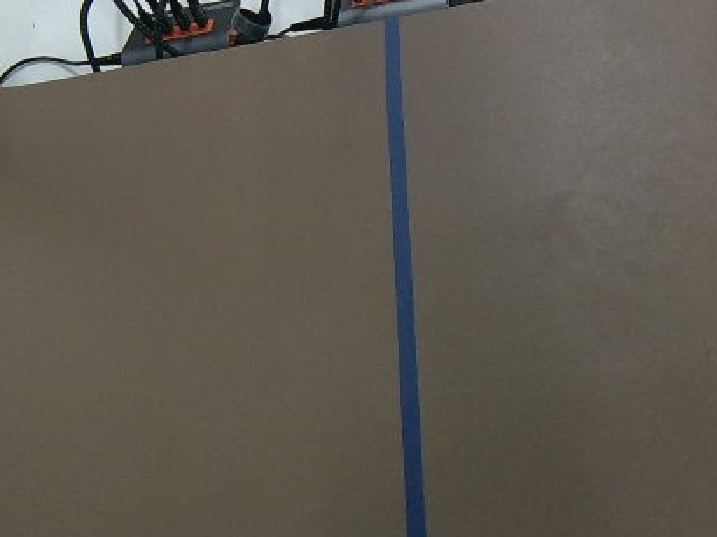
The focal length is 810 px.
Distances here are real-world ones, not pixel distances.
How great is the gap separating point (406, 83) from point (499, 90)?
5.9cm

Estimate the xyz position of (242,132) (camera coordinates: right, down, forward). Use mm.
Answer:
(-75, -88, 520)

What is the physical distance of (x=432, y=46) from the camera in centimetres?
50.1

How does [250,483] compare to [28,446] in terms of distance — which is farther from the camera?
[28,446]

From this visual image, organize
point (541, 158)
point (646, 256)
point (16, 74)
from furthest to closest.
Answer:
1. point (16, 74)
2. point (541, 158)
3. point (646, 256)

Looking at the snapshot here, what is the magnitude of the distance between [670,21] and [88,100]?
0.385 m

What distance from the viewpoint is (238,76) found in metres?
0.533

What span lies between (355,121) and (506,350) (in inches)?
6.72

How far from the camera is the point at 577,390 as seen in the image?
16.56 inches

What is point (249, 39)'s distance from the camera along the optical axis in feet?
2.093

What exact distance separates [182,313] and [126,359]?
0.042 meters

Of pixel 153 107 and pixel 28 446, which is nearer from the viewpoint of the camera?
pixel 28 446

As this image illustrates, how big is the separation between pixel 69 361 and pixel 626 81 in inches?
14.71

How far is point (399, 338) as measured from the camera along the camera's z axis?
454 mm

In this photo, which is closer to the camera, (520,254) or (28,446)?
(520,254)

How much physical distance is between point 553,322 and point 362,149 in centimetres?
15.7

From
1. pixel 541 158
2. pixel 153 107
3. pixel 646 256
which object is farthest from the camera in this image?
pixel 153 107

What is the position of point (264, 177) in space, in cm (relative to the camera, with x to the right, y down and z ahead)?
(-5.8, -5.7, 50.6)

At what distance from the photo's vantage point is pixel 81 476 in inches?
18.99

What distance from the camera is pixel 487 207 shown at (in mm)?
462

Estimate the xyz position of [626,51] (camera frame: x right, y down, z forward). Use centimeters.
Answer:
(16.0, -12.9, 46.5)

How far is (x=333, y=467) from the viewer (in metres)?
0.445

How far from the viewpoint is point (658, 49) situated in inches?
18.11
